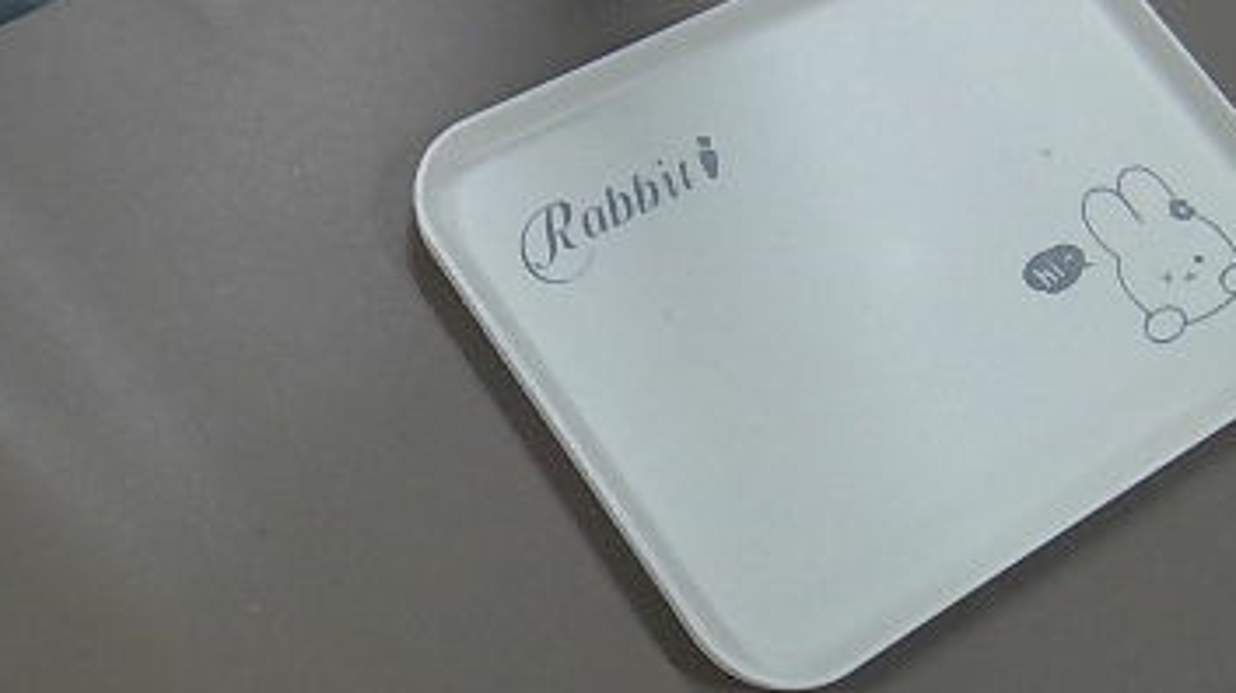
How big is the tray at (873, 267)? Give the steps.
True span ≈ 22.2 cm
Edges: (727, 6), (1068, 523)
Span in the image = √((1068 − 727)² + (523 − 6)²) = 619 px
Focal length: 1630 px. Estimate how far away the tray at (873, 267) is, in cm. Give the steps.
Distance from the camera = focal length × true span / span in the image = 1630 × 22.2 / 619 = 58.5 cm
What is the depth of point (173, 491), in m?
0.49
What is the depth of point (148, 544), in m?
0.48
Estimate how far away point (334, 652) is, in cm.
48.0
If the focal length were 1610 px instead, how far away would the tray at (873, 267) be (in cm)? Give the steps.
Distance from the camera = focal length × true span / span in the image = 1610 × 22.2 / 619 = 57.7 cm
